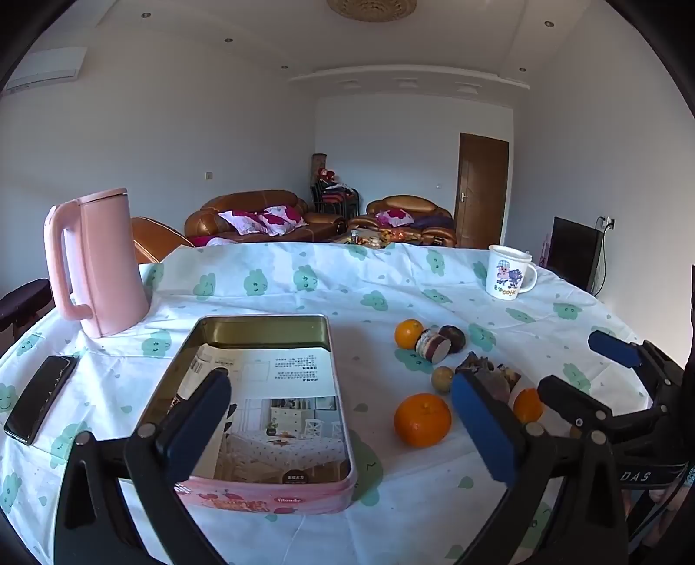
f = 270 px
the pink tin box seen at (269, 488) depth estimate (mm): 112
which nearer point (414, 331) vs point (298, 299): point (414, 331)
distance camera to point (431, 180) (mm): 3950
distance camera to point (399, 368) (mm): 285
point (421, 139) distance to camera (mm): 3750
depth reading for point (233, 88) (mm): 2354
